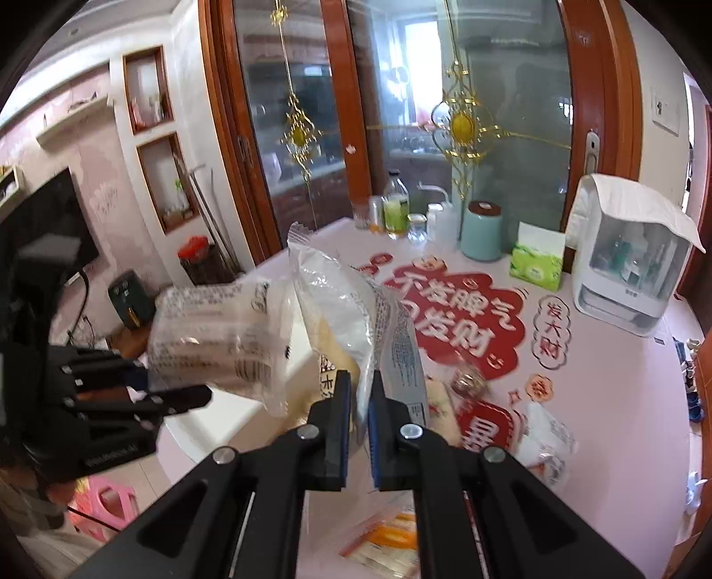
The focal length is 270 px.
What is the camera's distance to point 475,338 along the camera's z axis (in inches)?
17.74

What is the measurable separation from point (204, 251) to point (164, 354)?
1.455 metres

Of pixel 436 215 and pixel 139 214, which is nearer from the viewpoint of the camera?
pixel 436 215

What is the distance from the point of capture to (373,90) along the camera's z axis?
2.044 ft

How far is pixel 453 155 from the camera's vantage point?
62.0cm

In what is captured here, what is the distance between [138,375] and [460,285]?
0.585m

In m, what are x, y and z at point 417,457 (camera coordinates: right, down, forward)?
(0.017, 0.043, 0.069)

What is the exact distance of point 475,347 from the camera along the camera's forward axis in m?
0.436

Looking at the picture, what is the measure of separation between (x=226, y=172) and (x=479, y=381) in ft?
4.954

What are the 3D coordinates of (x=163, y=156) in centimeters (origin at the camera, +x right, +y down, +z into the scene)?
(-121.7, -94.6, 119.2)

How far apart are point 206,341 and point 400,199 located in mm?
678

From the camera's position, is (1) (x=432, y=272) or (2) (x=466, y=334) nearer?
(2) (x=466, y=334)

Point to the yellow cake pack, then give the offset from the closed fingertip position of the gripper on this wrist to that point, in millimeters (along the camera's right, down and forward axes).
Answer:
(351, 321), offset (-4, -30, -5)

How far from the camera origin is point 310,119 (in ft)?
2.728

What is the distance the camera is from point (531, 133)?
1.507 ft

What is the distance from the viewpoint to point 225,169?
1188mm

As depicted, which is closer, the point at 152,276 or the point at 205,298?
the point at 205,298

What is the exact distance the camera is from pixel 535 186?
53.8 centimetres
